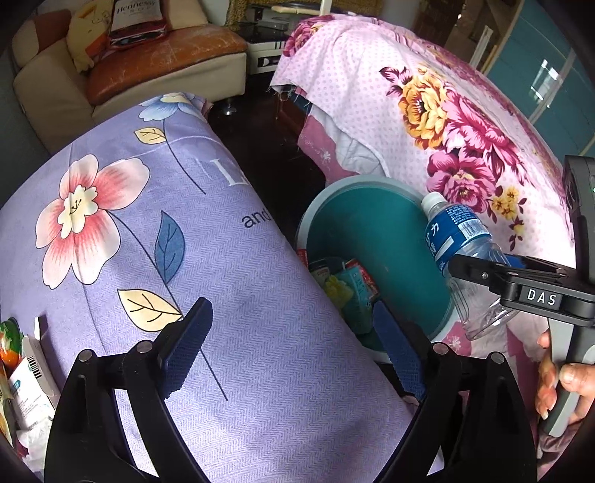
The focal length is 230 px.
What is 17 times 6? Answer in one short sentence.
17 times 6 is 102.
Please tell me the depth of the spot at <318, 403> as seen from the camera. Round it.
13 centimetres
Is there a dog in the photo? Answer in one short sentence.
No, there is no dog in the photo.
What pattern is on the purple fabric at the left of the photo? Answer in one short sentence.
It has large flowers and leaves on thin stems.
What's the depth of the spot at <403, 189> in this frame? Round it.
29 centimetres
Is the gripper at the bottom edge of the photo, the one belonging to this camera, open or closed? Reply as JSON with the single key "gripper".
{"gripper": "open"}
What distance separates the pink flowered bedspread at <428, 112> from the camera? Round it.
27 centimetres
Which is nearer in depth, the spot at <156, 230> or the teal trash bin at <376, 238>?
the spot at <156, 230>
